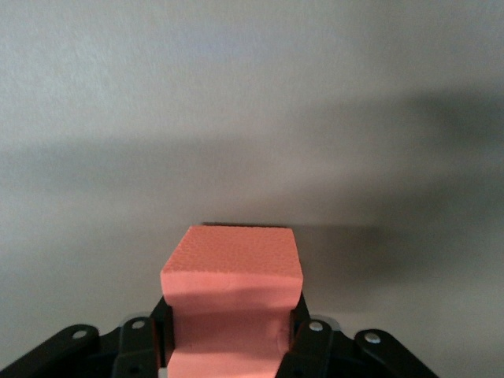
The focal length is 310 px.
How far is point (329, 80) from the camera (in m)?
0.153
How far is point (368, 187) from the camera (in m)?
0.168
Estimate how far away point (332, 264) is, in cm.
18.3
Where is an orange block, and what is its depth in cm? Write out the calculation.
Position in the image: (231, 279)
Opposite edges: (166, 302), (297, 302)
Apparent span = 297 − 166 = 131 px
True span ≈ 5.6 cm
Distance = focal length × true span ÷ apparent span = 310 × 5.6 ÷ 131 = 13.3 cm
